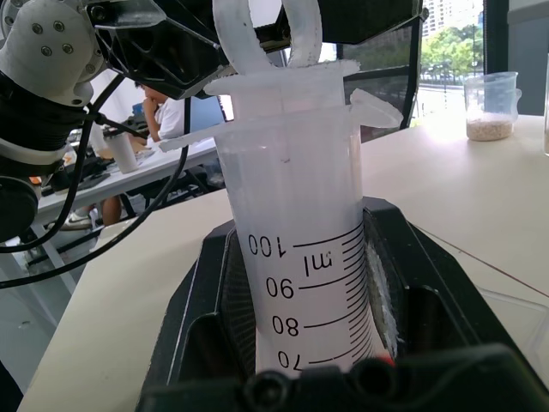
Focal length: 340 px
<question>Quick check: how far is the surface at (431, 126) from the syringe barrel at (299, 283) (centimeters)?</question>
<answer>80.9 cm</answer>
<question>I wonder if the surface at (81, 63) is further away from the camera than the syringe barrel at (299, 283). (Y/N)</question>
<answer>Y</answer>
<question>Give an estimate of the distance between the surface at (51, 39) and the surface at (56, 130). I need it in centimeters.</question>
<answer>6.6 cm</answer>
